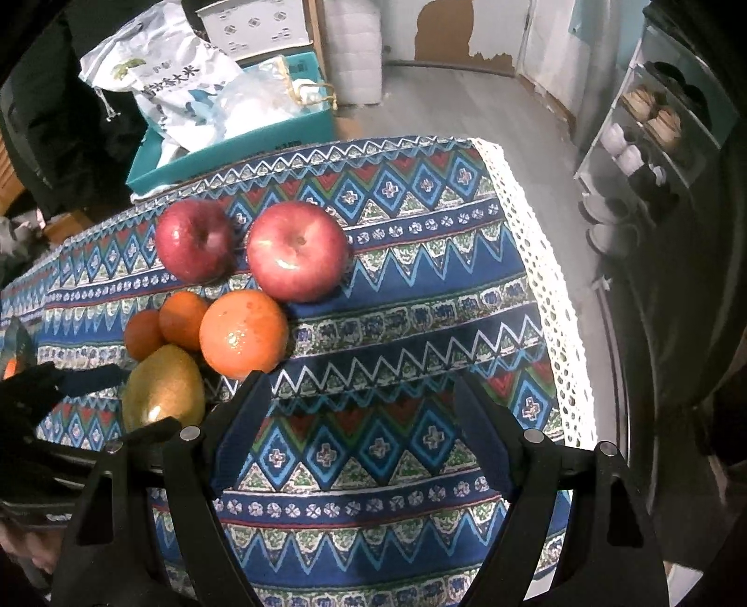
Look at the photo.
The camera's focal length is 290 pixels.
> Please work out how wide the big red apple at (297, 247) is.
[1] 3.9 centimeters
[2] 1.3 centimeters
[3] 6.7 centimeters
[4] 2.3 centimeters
3
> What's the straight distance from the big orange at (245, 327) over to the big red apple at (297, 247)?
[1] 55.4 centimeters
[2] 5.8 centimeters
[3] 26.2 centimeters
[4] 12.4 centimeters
2
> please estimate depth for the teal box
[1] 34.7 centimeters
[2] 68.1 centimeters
1
